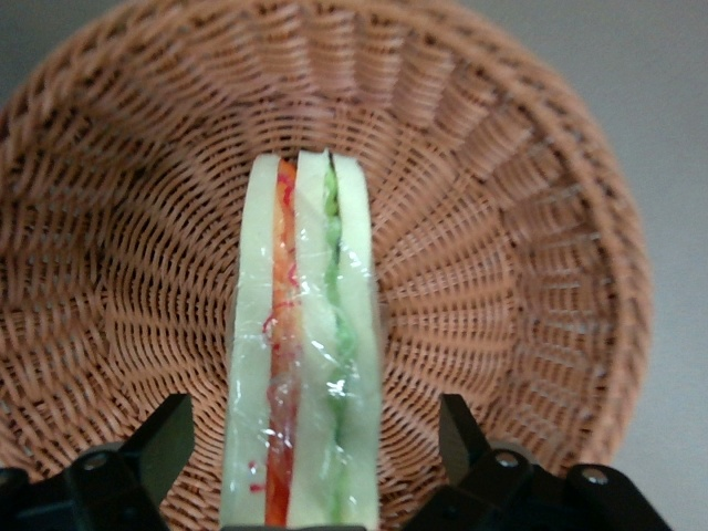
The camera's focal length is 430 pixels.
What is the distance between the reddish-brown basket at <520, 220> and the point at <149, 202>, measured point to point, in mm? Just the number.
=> 177
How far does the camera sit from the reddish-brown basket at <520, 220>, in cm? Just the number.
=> 19.7
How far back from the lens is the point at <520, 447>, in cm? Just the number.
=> 11.4
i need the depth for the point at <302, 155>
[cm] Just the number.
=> 18.0
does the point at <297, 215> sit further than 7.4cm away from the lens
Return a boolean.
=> true
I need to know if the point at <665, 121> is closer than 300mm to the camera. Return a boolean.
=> true
